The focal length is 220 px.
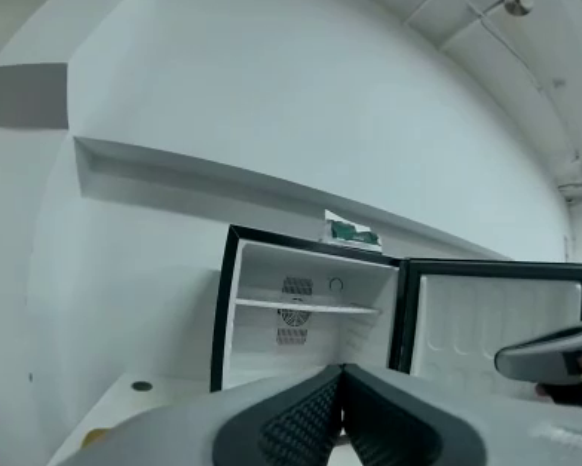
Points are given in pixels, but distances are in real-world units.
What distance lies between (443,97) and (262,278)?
5.267 feet

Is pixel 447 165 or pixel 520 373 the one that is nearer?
pixel 520 373

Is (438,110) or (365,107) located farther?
(438,110)

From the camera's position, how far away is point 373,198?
2.798 feet

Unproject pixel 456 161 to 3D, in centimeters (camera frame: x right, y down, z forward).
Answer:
(96.7, -46.8, 109.1)

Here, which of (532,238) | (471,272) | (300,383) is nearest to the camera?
(300,383)

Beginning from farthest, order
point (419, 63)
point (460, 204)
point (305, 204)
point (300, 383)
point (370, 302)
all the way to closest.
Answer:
point (419, 63) → point (460, 204) → point (305, 204) → point (370, 302) → point (300, 383)

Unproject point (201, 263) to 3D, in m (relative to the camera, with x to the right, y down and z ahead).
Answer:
(-0.319, 0.103, 0.795)

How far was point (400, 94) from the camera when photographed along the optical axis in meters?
1.030

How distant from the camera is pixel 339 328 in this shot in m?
0.663

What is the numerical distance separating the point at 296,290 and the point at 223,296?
0.943 ft

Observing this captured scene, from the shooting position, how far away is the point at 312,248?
459 millimetres

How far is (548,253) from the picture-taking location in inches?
58.38

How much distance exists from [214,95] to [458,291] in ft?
3.103

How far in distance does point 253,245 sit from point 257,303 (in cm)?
12.8

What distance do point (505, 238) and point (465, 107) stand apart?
105.6 cm

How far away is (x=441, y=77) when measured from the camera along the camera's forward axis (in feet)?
4.013

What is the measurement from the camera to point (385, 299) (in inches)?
20.30

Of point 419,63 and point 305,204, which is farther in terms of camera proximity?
point 419,63

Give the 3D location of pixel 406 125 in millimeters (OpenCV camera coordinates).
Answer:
(558, -570, 995)

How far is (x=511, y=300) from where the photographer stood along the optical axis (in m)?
0.288

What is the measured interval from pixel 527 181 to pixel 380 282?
2454mm

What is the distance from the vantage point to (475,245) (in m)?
1.033
